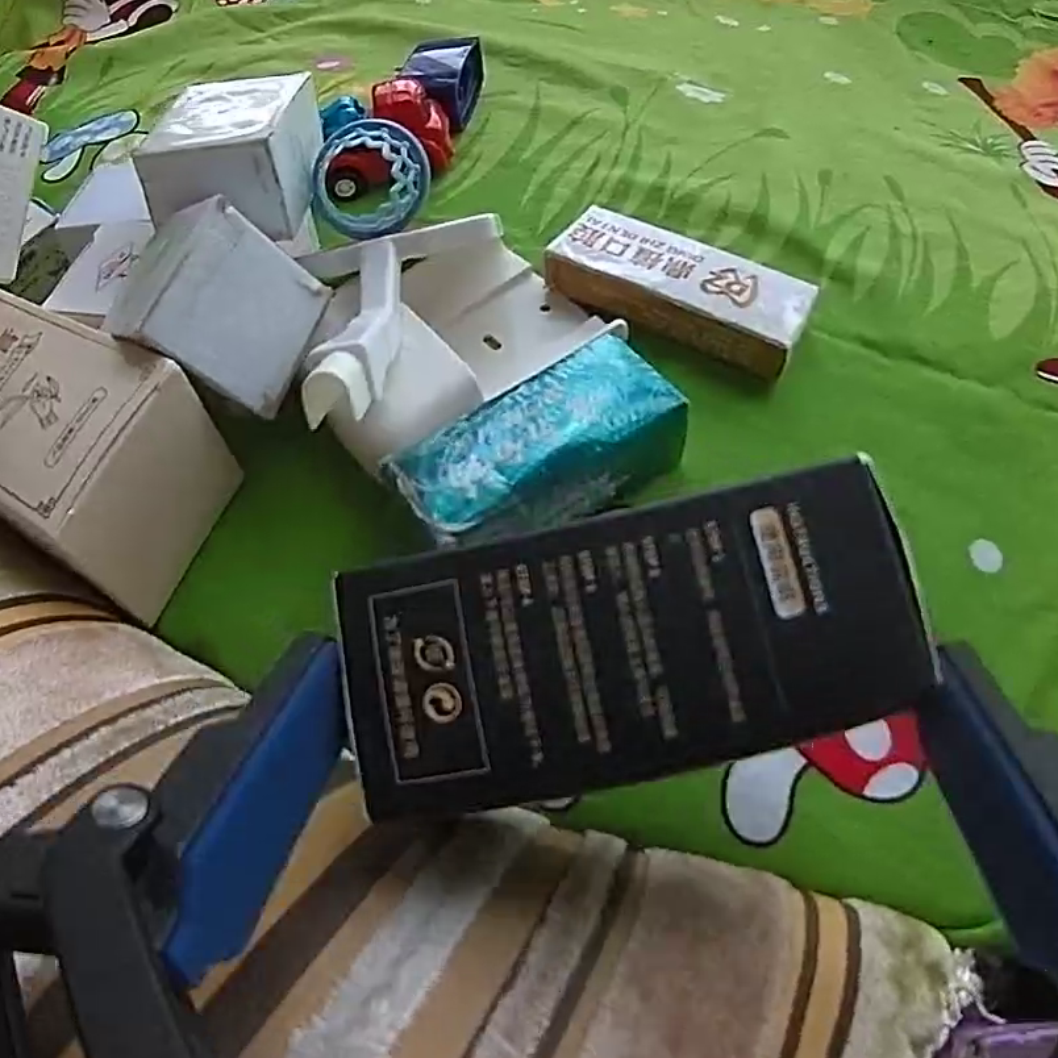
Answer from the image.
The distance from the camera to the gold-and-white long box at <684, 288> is 23 centimetres.
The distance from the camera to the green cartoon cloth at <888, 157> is 32 centimetres.
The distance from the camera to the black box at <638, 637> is 10 centimetres.
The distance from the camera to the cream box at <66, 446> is 15 centimetres.
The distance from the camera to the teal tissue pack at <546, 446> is 19 centimetres.
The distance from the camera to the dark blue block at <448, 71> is 30 centimetres.
